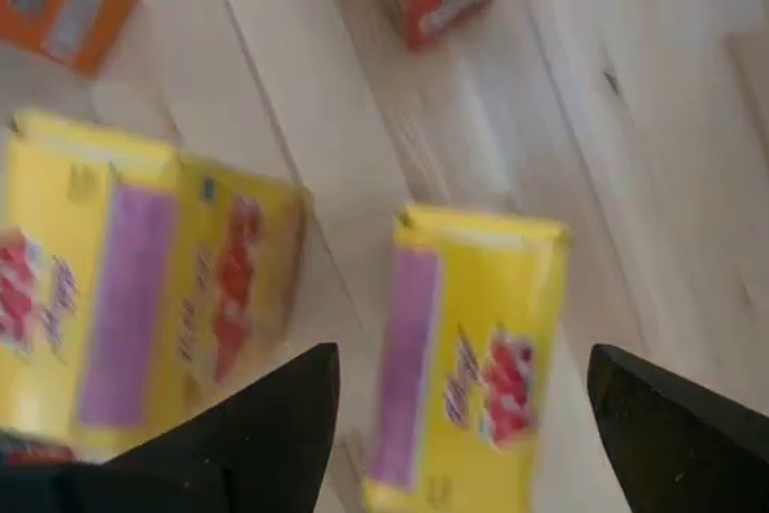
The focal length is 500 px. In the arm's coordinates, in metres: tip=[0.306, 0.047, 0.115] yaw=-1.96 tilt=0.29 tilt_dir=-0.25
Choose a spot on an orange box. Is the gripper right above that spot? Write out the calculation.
Orange box: at (65, 30)
Where the gripper would land: (462, 358)
Error right in the image ~ -0.149 m
Error up in the image ~ 0.108 m
Image right, in the arm's axes = (cos(yaw), sin(yaw)) = (cos(-1.96), sin(-1.96)) = (-0.379, -0.925)
Image up, in the arm's axes = (-sin(yaw), cos(yaw)) = (0.925, -0.379)
Move = error right * image right + error up * image up = -0.149 * (-0.379, -0.925) + 0.108 * (0.925, -0.379) = (0.156, 0.097) m
Goal = tip + move = (0.306, 0.047) + (0.156, 0.097) = (0.462, 0.144) m
Length of the move = sqrt(0.156**2 + 0.097**2) = 0.184 m
Lined up (within 0.02 m)? 0.184 >= 0.02, so no
